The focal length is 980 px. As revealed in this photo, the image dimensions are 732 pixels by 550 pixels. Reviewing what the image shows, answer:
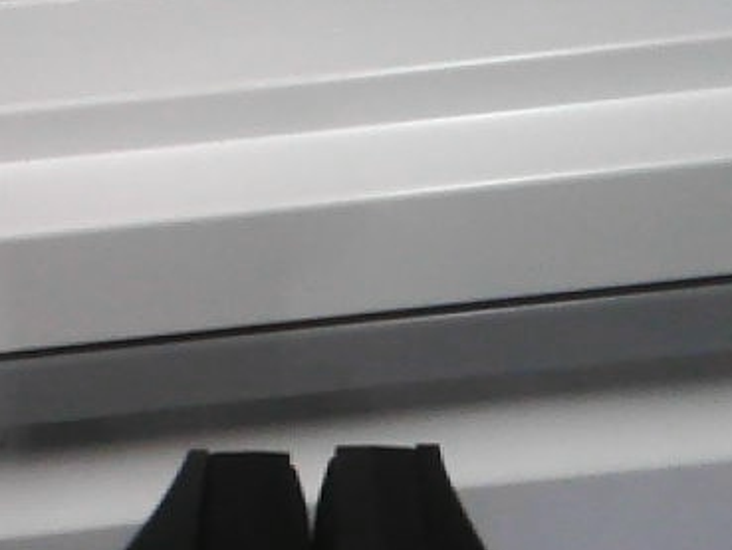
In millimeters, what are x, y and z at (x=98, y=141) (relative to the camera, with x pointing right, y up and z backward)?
(-48, 24, -175)

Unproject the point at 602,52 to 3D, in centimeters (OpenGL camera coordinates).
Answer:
(4.4, 4.2, -18.8)

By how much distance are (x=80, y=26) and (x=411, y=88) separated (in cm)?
7.9

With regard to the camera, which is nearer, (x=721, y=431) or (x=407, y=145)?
(x=407, y=145)

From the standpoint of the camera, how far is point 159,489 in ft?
0.666

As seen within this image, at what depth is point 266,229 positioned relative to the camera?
6.36 inches

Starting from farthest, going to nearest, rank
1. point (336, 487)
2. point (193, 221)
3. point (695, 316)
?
point (695, 316) > point (193, 221) > point (336, 487)

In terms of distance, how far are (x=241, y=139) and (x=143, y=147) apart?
1.8cm

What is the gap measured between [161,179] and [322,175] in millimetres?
28

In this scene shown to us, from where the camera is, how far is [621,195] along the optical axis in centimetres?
16.6

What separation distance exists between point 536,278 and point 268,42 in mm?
74

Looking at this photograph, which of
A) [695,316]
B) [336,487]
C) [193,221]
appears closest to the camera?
[336,487]

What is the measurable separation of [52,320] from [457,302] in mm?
71

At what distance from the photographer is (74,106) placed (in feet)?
0.591

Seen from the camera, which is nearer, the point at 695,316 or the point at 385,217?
the point at 385,217

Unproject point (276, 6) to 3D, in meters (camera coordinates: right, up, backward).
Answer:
(-0.020, 0.059, -0.214)

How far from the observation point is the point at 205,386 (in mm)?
181

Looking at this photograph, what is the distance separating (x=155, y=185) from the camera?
166 millimetres

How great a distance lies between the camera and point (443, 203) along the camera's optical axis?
16.3 centimetres

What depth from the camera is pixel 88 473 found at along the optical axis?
0.196 meters

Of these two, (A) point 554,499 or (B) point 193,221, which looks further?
(A) point 554,499

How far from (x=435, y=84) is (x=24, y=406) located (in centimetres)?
9.7

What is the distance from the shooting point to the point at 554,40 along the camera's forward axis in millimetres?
194
